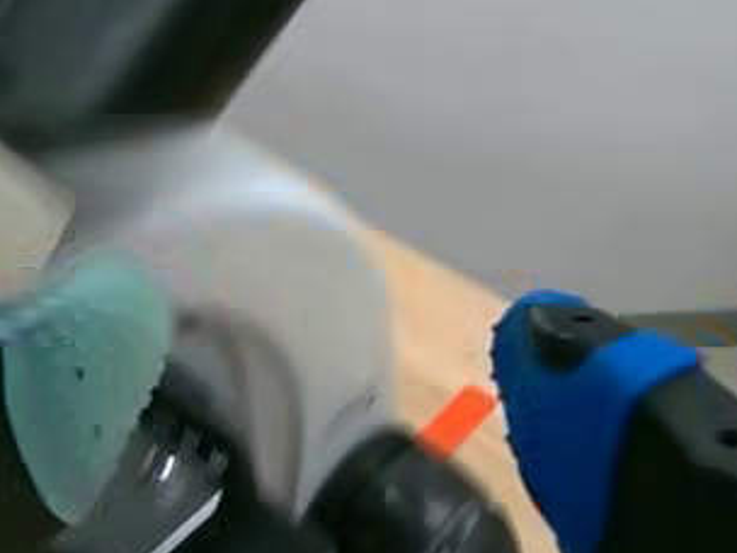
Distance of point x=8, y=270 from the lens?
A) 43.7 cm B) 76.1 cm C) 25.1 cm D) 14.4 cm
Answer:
D
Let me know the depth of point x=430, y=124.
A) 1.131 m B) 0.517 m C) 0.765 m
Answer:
A
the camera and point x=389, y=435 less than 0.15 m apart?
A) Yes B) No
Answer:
B
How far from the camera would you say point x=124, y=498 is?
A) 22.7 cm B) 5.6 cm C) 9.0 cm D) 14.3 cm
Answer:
A
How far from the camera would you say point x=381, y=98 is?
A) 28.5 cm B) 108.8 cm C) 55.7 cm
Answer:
B
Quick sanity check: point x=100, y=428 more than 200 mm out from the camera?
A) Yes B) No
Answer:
B
